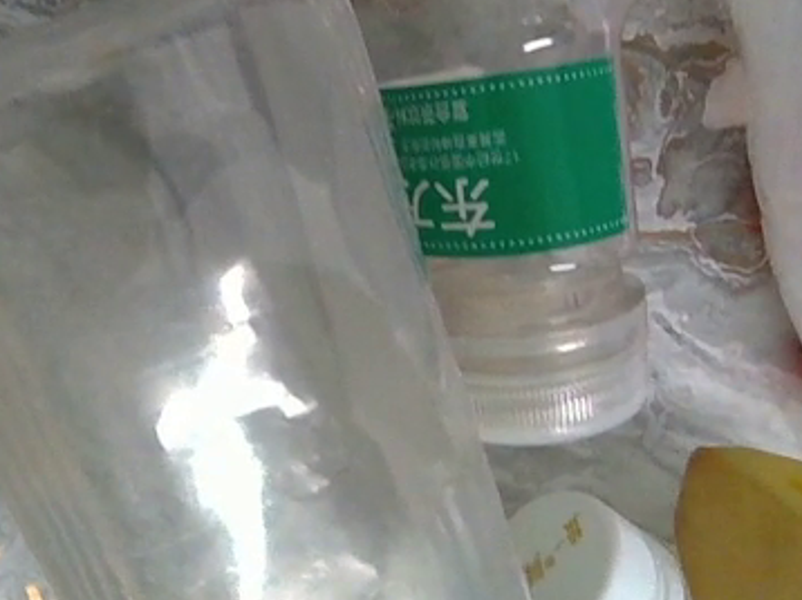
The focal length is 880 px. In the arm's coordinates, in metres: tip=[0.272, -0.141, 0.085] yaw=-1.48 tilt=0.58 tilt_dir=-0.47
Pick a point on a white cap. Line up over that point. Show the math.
White cap: at (608, 589)
Where the gripper would land: (156, 377)
Error right in the image ≈ 0.065 m
Error up in the image ≈ -0.030 m
Image right, in the arm's axes = (cos(yaw), sin(yaw)) = (cos(-1.48), sin(-1.48)) = (0.091, -0.996)
Image up, in the arm's axes = (-sin(yaw), cos(yaw)) = (0.996, 0.091)
Move = error right × image right + error up × image up = 0.065 × (0.091, -0.996) + (-0.030) × (0.996, 0.091) = (-0.024, -0.067) m
Target = tip + move = (0.272, -0.141) + (-0.024, -0.067) = (0.248, -0.208) m
Distance to move = √((-0.024)² + (-0.067)²) = 0.071 m
Lined up already (within 0.02 m)? 0.071 ≥ 0.02, so no
